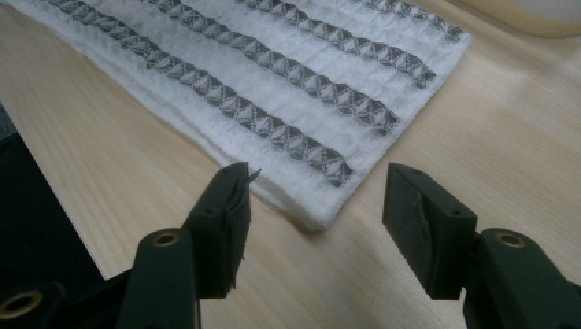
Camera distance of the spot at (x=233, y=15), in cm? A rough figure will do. I'd say 19 cm.
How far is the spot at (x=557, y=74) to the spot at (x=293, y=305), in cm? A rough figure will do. Somewhere around 18 cm.
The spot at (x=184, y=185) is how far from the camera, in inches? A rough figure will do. Maybe 5 in.
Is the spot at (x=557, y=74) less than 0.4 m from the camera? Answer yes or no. yes
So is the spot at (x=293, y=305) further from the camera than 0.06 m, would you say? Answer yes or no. yes
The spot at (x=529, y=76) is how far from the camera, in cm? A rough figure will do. Looks like 16 cm.
